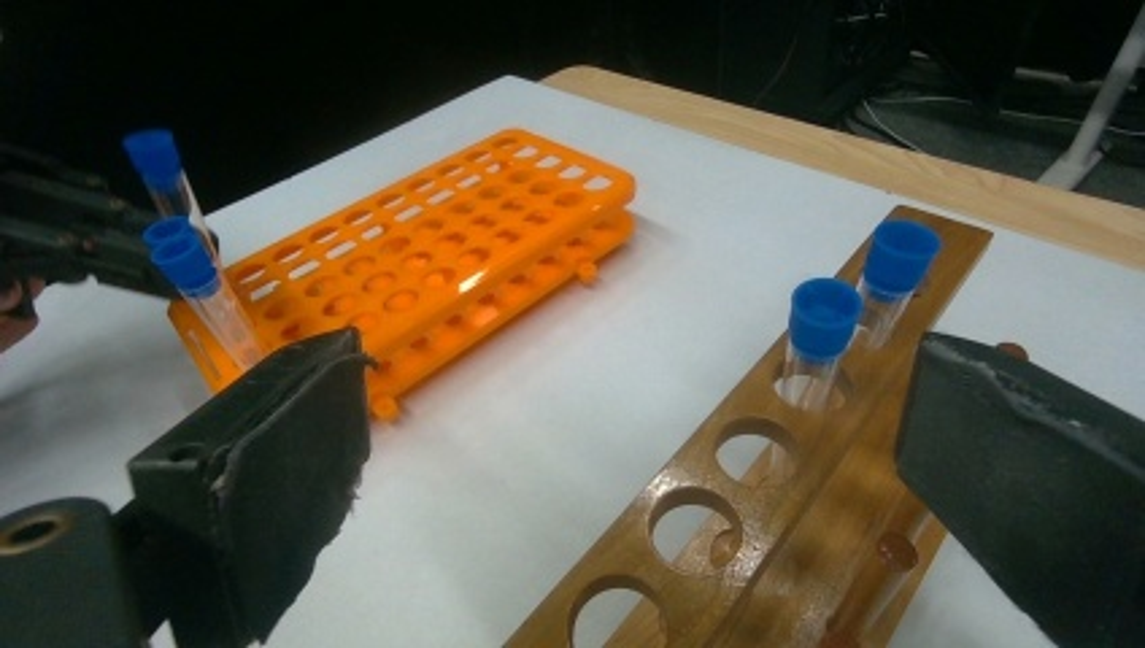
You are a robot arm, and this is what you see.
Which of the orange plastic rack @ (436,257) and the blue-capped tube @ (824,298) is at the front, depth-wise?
blue-capped tube
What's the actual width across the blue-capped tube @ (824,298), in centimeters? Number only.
1.3
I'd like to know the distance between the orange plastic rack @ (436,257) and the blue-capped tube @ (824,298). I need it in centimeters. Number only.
21.3
